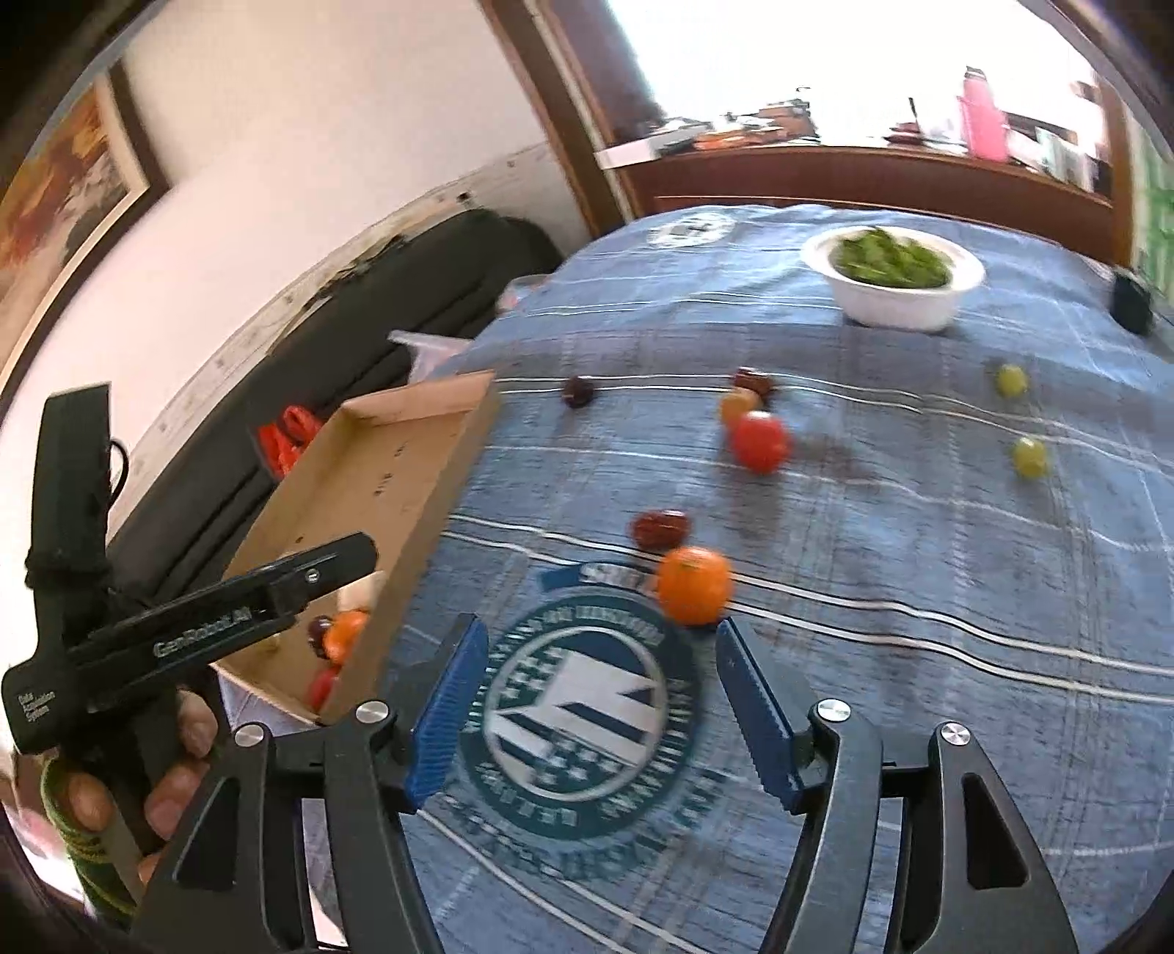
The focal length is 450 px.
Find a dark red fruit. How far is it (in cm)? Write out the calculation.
Pixel: (660, 529)
Edge pixels: (630, 532), (690, 532)
Size in the image = 690 − 630 = 60 px
True size ≈ 3.0 cm
Depth = focal length × true size ÷ size in the image = 450 × 3.0 ÷ 60 = 22.5 cm
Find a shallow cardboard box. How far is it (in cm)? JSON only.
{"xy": [412, 456], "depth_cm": 37.4}
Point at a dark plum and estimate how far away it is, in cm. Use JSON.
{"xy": [579, 390], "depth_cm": 33.2}
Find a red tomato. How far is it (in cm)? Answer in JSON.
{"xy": [759, 439], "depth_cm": 22.7}
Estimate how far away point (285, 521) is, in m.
0.36
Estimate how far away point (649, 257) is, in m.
0.52
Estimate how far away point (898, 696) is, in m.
0.14
